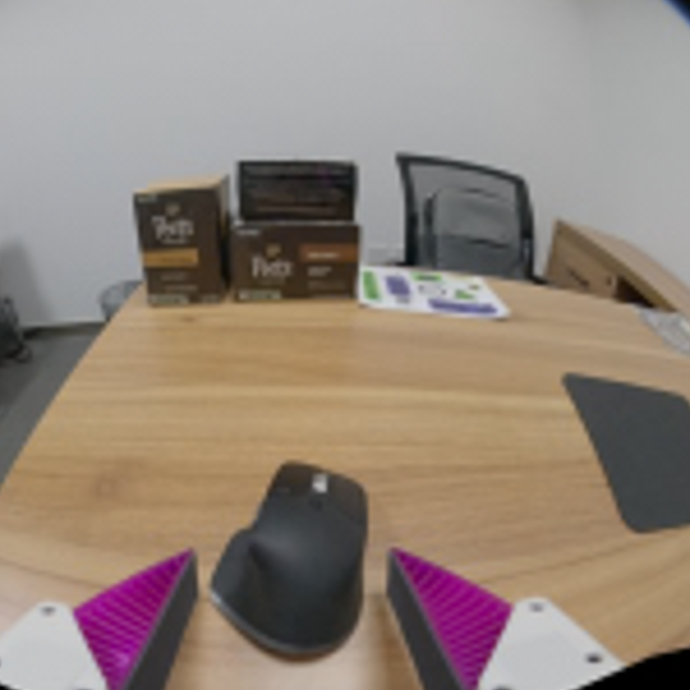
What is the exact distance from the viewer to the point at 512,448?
0.301 meters

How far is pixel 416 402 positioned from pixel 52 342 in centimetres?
209.6

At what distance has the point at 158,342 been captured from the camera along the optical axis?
39.1cm

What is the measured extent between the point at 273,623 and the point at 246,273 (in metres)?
0.378

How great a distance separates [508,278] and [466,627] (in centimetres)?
100.2

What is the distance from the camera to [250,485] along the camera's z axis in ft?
0.820

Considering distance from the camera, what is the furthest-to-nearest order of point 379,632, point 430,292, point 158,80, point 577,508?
point 158,80
point 430,292
point 577,508
point 379,632

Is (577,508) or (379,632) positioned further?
(577,508)

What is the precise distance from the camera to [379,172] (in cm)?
156.1

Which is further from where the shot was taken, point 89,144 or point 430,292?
point 89,144

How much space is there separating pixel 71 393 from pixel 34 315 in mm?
1953

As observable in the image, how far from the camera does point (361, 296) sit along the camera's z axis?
50.3 centimetres

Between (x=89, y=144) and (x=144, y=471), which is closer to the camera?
(x=144, y=471)

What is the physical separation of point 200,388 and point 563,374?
0.375m

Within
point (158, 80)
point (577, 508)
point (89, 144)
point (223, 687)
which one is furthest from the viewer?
point (89, 144)

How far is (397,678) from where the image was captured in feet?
0.487

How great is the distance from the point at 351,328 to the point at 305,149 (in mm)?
1318

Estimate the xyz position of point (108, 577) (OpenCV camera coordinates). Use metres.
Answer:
(-0.137, 0.132, 0.175)

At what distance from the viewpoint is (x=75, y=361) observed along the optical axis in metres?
1.589

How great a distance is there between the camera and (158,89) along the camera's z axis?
126.5 cm

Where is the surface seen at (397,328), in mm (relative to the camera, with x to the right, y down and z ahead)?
(59, -19, 445)

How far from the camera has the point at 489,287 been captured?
1.921ft

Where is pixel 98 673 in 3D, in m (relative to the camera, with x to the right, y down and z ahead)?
(-0.053, 0.071, 0.053)
